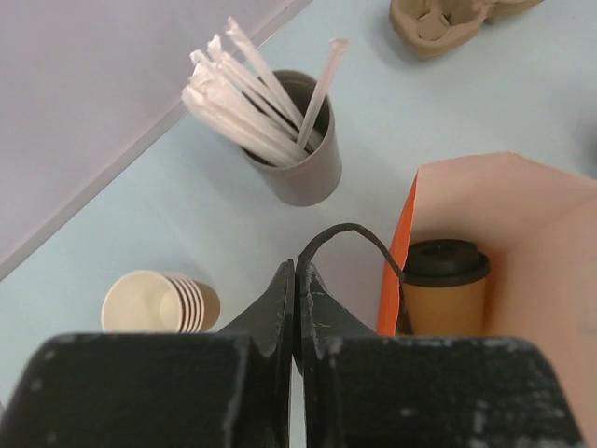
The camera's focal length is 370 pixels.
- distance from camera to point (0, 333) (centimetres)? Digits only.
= 53.5
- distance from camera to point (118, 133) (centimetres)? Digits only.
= 54.0
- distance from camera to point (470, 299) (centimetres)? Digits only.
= 32.6
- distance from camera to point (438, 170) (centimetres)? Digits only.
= 24.1
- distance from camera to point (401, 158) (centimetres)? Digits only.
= 49.2
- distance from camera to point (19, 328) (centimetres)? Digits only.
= 53.2
